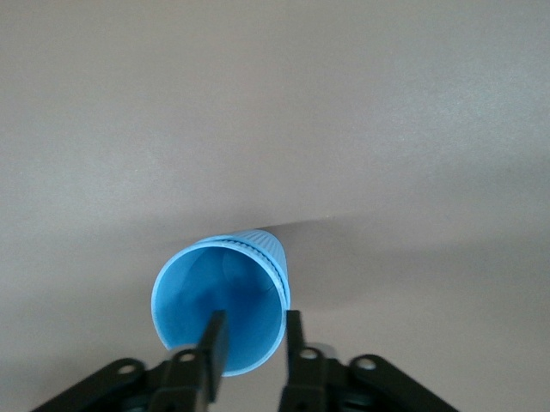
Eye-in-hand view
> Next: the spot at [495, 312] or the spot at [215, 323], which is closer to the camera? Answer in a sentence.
Pretty sure it's the spot at [215, 323].
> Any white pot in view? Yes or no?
no
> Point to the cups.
[219, 300]
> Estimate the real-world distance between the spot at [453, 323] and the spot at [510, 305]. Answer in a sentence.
My estimate is 5.0cm.
